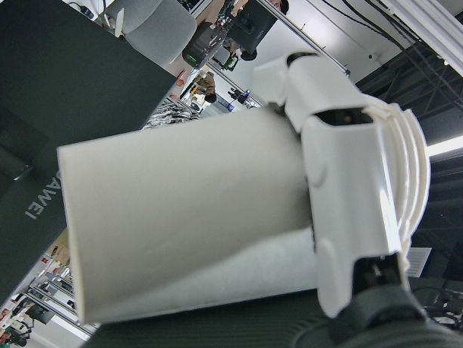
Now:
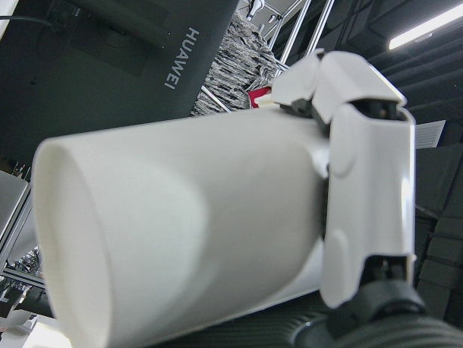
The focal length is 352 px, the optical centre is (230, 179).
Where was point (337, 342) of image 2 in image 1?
on the gripper
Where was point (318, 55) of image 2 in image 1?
moved
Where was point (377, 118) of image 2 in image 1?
moved
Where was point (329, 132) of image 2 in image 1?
moved
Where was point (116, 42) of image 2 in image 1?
out of view
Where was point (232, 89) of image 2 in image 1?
hidden
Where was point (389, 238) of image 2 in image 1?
moved
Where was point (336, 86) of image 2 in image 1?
moved
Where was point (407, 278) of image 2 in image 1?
on the gripper
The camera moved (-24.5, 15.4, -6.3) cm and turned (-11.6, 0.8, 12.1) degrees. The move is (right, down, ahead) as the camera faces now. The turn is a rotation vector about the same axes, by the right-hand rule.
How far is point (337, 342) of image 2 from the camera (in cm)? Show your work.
Same point in image 1: it moves with the camera, so can't triangulate
Estimated depth: about 10.4 cm
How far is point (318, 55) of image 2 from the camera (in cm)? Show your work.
Same point in image 1: it moved, so can't triangulate
Estimated depth: about 12.6 cm
